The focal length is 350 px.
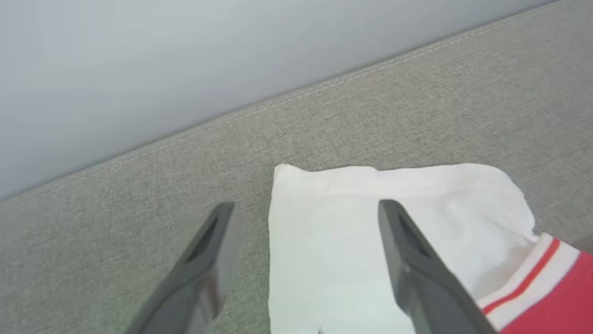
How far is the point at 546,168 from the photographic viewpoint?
0.696ft

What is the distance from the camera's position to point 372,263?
194mm

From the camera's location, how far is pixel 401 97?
24.6cm

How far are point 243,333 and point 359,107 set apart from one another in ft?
0.528

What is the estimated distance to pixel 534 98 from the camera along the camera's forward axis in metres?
0.235

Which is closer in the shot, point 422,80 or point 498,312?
point 498,312

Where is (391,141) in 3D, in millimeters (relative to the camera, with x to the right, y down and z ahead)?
(63, -17, 232)

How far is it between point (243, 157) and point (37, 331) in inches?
6.24

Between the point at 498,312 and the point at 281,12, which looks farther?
the point at 281,12

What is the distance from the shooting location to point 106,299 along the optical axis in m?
0.214

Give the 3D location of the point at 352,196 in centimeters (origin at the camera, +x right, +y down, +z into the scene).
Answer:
(3.4, 1.8, 21.3)

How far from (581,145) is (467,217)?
0.098 metres

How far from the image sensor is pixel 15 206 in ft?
0.796

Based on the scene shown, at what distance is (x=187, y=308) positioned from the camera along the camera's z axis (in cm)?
7.5

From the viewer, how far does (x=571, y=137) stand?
21.9cm

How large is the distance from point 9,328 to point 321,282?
18.8cm

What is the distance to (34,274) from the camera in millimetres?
224

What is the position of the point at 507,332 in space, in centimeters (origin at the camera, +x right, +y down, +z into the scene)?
(10.8, 8.5, 17.6)

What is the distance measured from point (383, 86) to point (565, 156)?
0.127 metres

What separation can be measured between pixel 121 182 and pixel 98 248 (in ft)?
0.145
